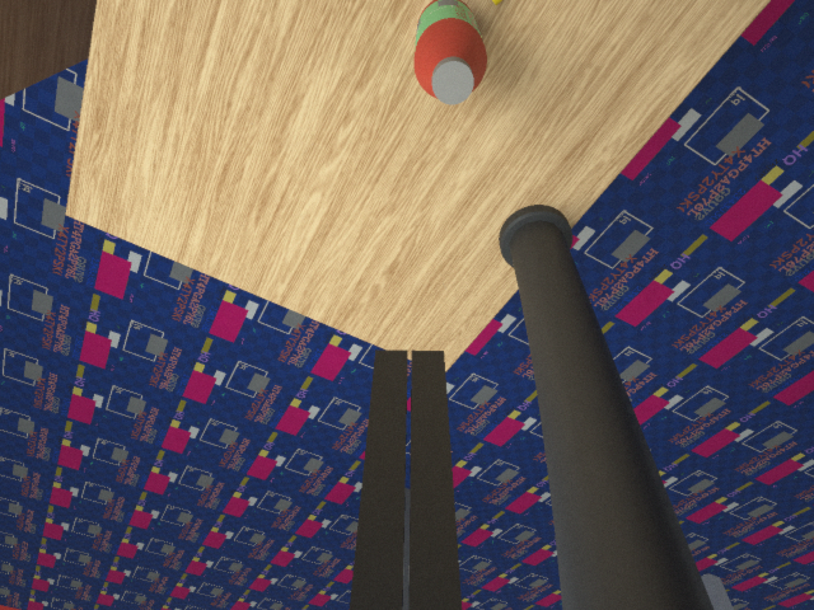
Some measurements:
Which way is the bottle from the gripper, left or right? right
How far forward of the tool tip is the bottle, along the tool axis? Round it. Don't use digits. thirty-one centimetres
